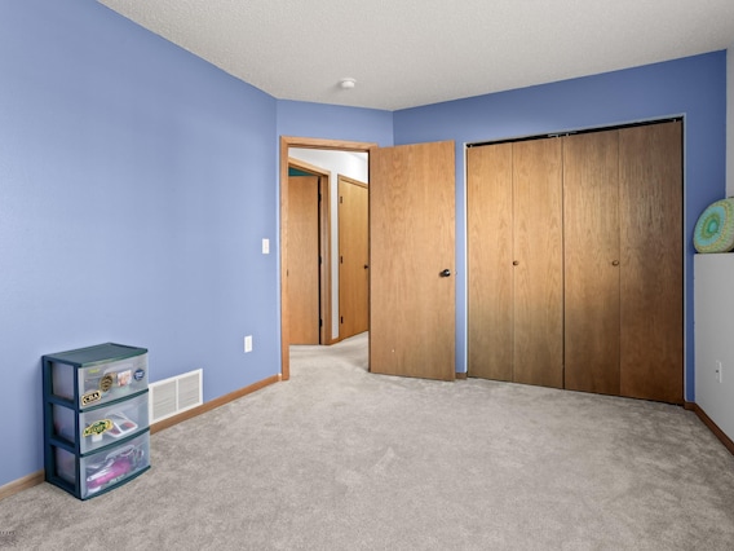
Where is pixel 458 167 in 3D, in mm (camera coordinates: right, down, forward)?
(752, -895, 3690)

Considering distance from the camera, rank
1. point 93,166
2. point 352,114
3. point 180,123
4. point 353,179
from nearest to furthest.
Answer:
point 93,166 → point 180,123 → point 352,114 → point 353,179

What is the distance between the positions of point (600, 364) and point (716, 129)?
1701 mm

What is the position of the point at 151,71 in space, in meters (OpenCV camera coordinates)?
(-1.23, -1.16, 2.48)

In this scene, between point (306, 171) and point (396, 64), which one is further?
point (306, 171)

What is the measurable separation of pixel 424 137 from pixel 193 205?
2043 millimetres

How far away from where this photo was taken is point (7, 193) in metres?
1.82

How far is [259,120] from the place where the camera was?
3375 millimetres

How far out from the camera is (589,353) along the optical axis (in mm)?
3302

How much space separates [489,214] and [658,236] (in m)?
1.15

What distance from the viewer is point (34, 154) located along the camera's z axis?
1918 mm

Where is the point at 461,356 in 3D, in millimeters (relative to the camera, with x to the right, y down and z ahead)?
(791, 674, 3721)

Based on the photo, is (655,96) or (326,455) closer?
(326,455)

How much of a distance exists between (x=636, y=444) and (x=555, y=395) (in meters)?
0.87

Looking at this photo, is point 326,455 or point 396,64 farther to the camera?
point 396,64

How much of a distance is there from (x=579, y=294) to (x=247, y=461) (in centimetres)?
257

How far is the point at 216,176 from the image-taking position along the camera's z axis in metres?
2.96

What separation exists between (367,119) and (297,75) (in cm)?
89

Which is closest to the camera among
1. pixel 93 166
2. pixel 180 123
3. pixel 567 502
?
pixel 567 502

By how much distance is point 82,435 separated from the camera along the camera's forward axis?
1792 millimetres

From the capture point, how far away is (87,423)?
1824 mm

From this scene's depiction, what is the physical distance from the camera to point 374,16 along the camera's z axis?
7.77 ft

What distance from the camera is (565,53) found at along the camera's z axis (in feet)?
9.37
